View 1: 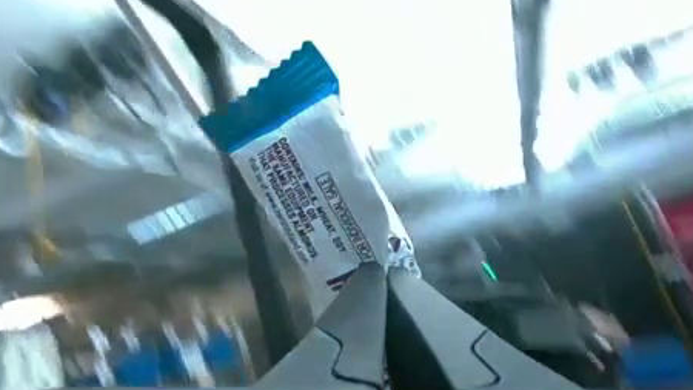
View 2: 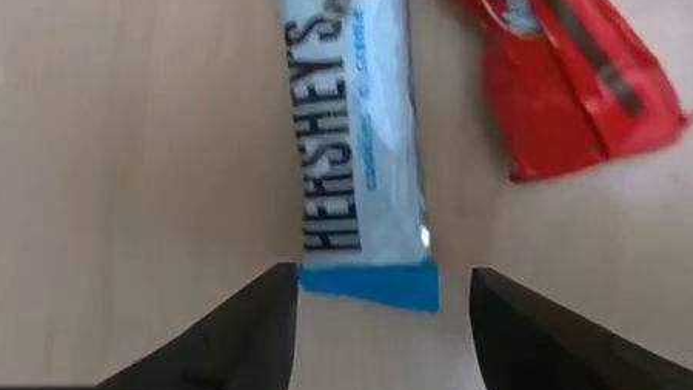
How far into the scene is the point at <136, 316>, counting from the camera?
~0.14 m
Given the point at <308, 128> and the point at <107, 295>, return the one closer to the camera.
The point at <308, 128>
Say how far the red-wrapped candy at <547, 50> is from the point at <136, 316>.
~0.13 m
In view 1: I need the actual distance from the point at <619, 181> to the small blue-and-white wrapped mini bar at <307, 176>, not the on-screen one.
~4.67 m
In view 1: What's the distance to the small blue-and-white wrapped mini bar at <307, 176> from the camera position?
~0.11 m
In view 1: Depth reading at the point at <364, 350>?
~0.07 m
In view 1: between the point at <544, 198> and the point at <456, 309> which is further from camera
The point at <544, 198>
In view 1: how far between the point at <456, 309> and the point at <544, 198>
~4.73 m
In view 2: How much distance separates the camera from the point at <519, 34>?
~0.10 m
